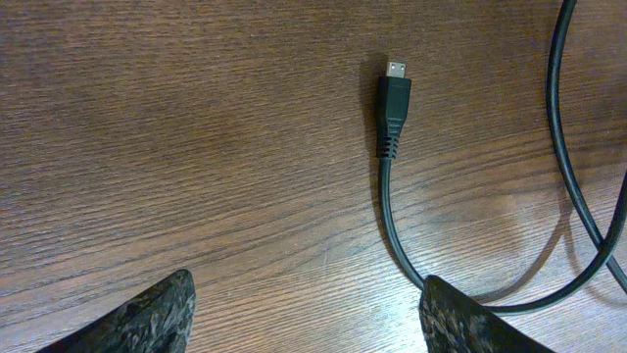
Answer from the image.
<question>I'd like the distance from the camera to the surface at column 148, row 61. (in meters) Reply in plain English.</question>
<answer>The distance between the lens and the surface at column 148, row 61 is 0.127 meters.</answer>
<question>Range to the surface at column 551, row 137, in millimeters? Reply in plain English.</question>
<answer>The distance between the lens and the surface at column 551, row 137 is 191 millimeters.</answer>
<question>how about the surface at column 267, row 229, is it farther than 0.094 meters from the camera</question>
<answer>yes</answer>
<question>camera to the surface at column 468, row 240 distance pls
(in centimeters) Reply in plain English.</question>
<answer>The camera sees the surface at column 468, row 240 at a depth of 18.1 centimeters.</answer>
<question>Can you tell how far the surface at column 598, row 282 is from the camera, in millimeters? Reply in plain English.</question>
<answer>The distance between the lens and the surface at column 598, row 282 is 217 millimeters.</answer>
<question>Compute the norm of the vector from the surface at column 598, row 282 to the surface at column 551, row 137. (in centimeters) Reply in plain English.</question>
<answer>As the crow flies, the surface at column 598, row 282 to the surface at column 551, row 137 is 11.3 centimeters.</answer>
